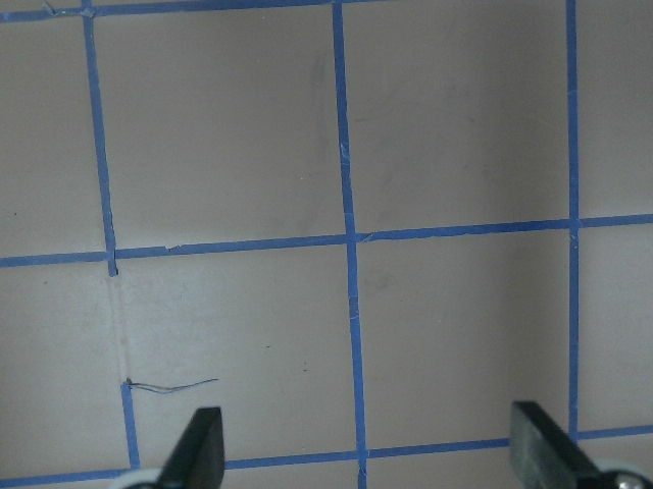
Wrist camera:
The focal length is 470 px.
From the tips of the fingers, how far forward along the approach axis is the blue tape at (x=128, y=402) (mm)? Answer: 334 millimetres
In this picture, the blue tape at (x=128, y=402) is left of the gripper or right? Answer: Left
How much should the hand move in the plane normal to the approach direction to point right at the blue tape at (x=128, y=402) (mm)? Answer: 231 millimetres left; 148 millimetres down
